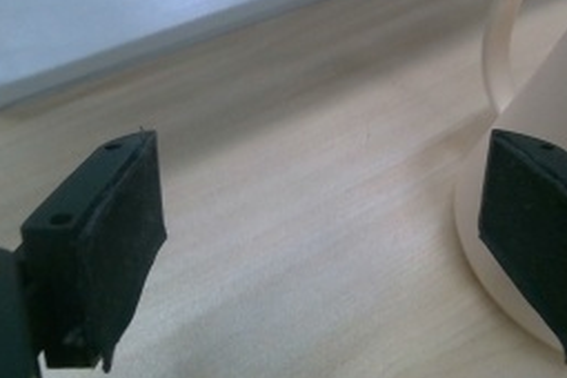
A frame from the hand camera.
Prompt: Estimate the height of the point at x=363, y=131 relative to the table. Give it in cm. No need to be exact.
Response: 0cm

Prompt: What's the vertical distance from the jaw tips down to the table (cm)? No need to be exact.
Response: 5cm

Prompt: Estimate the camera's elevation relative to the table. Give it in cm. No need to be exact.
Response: 15cm

